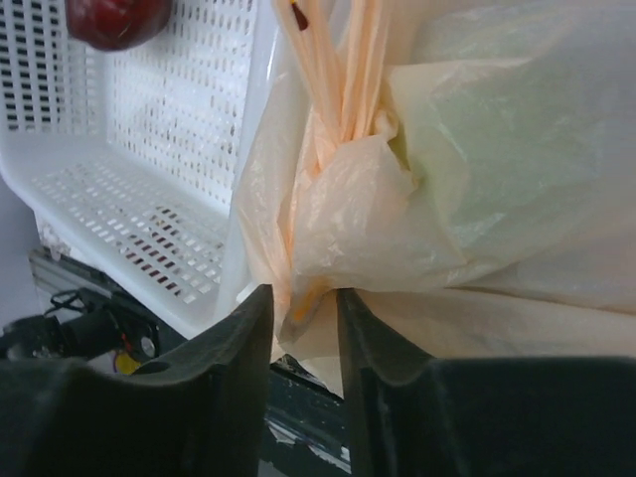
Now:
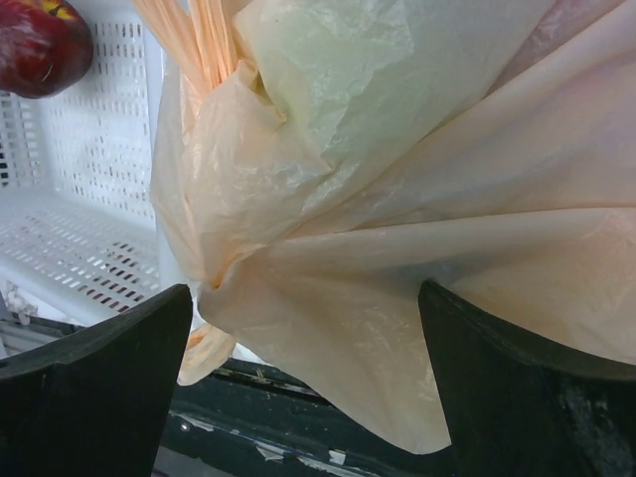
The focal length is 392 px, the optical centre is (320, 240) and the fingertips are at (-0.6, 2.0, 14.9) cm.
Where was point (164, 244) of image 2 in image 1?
[237, 248]
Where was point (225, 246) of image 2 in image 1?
[319, 289]
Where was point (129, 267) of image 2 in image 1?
[170, 235]
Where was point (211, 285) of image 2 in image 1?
[294, 314]
